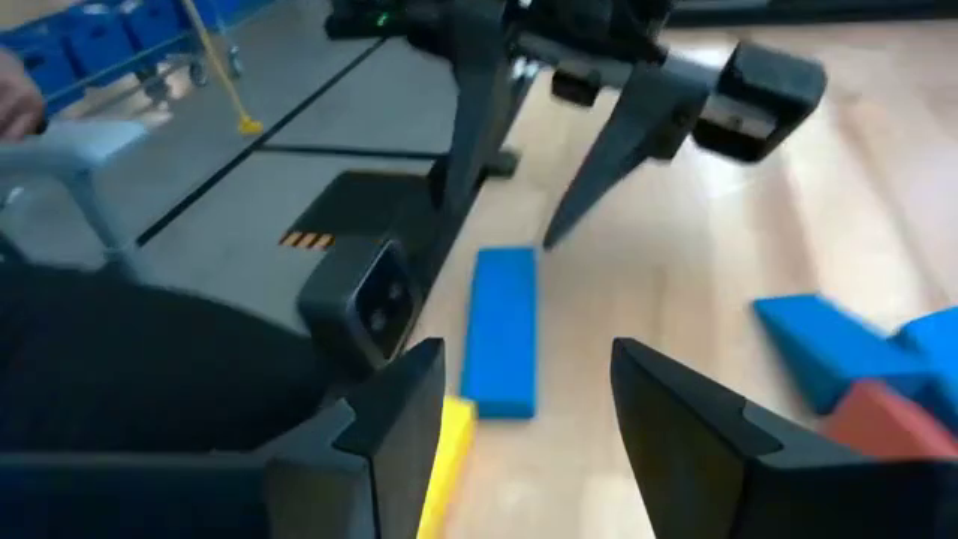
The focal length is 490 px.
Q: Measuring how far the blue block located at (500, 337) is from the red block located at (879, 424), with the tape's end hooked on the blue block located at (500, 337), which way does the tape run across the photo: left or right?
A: right
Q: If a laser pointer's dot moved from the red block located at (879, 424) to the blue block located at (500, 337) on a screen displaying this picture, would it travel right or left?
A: left
